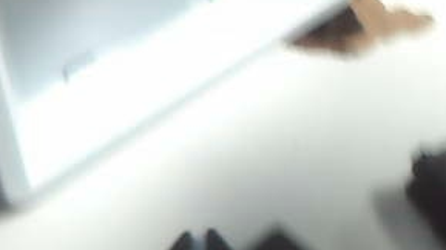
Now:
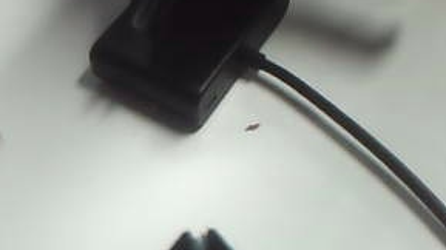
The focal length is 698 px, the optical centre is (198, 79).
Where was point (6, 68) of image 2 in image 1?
out of view
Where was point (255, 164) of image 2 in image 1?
out of view
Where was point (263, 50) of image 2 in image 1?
out of view
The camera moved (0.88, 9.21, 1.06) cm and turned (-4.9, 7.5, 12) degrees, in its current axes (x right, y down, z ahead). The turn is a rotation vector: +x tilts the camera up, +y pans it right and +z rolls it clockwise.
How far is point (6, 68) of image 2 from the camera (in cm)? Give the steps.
In image 1: out of view, so can't triangulate
Depth ≈ 29.7 cm
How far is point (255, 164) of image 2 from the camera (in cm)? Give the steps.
In image 1: out of view, so can't triangulate
Depth ≈ 25.5 cm
